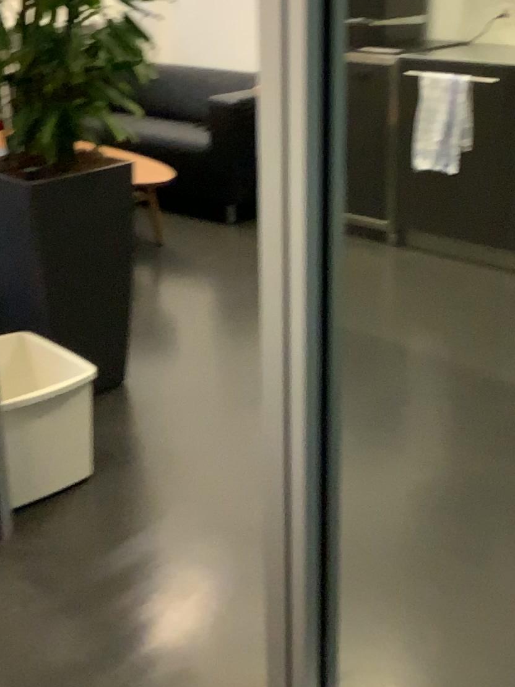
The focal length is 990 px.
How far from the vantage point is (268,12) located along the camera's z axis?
4.34ft

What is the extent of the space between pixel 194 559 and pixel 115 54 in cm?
139

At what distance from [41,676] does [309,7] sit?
1407 mm

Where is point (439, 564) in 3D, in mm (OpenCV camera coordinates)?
(426, 512, 2359)

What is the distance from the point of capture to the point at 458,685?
1994 millimetres

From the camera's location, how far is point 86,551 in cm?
241

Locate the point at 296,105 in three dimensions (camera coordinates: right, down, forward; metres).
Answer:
(0.05, -0.33, 1.36)

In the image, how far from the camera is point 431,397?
10.3ft

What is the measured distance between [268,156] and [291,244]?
0.45 ft

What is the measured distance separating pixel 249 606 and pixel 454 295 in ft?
6.78

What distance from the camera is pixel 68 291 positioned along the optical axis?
119 inches

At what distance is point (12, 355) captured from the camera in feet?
9.21

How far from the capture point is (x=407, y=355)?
344 centimetres

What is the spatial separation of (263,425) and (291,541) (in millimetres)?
1283

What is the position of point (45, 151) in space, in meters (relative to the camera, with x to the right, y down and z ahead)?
(-0.60, -0.55, 2.80)

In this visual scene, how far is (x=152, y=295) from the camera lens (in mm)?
4054

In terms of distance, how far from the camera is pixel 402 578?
2.31 m
